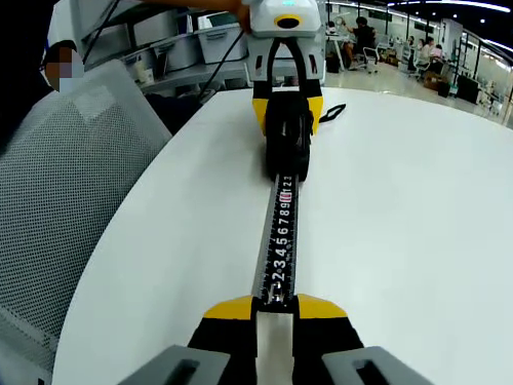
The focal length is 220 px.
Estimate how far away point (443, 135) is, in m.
0.325
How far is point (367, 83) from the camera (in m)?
3.084
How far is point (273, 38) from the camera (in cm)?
20.7
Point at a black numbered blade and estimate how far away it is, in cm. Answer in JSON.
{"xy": [277, 279], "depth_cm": 13.1}
